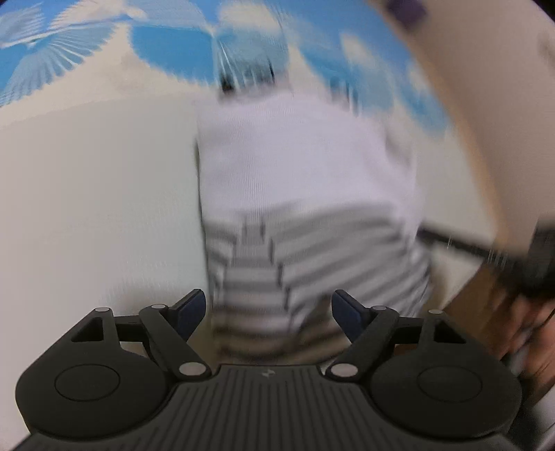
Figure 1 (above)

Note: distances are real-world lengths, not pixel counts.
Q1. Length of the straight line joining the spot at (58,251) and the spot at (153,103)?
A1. 156 millimeters.

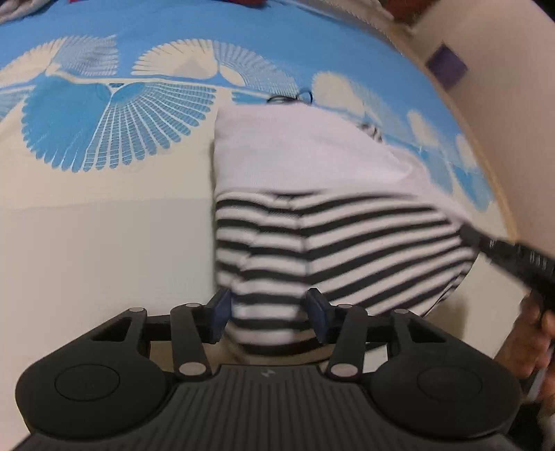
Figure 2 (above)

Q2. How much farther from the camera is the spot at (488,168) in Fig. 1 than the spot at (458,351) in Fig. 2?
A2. 796 millimeters.

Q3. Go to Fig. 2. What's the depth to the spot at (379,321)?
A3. 91 millimeters.

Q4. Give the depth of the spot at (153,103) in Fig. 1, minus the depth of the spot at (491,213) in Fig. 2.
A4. -365 millimeters.

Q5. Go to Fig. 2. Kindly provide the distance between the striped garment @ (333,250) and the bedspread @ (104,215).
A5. 187 millimeters.

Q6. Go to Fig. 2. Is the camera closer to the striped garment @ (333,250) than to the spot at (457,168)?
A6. Yes.

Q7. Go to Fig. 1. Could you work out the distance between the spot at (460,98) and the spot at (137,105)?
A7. 1336 millimeters.

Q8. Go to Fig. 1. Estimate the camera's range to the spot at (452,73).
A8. 843 millimeters.

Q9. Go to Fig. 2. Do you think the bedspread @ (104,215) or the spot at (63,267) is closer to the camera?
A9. The spot at (63,267).

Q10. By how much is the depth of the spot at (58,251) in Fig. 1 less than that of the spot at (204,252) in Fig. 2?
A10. 69 millimeters.

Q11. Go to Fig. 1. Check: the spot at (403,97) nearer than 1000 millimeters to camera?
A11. Yes.

